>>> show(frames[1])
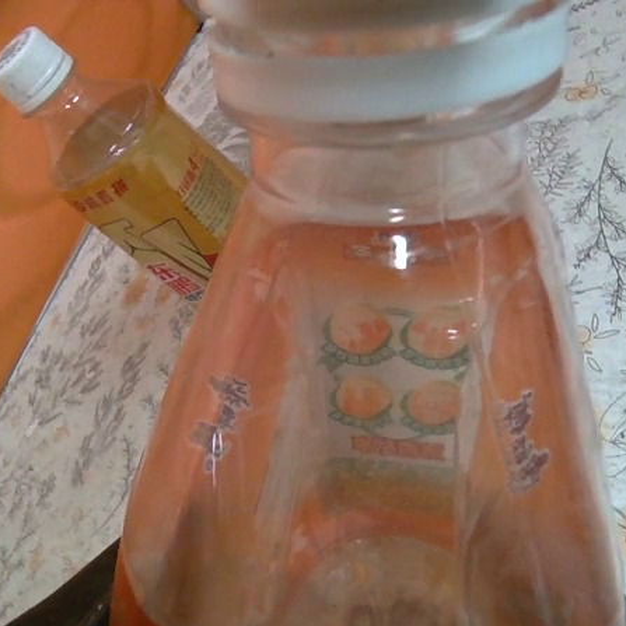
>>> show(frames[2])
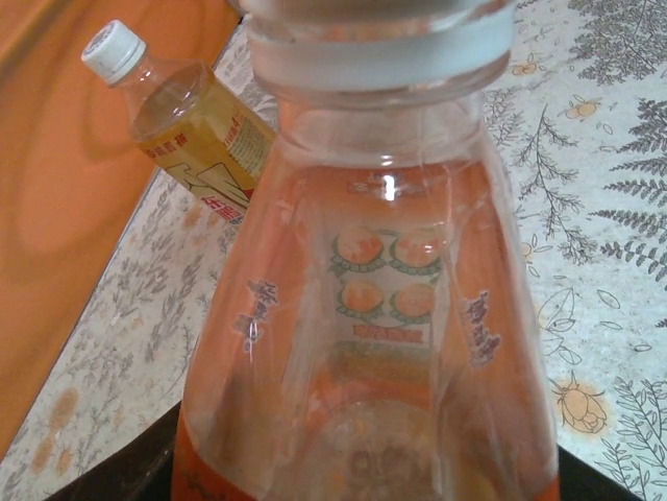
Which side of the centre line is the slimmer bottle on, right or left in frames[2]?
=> left
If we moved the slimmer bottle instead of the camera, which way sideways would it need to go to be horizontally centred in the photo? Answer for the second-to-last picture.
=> right
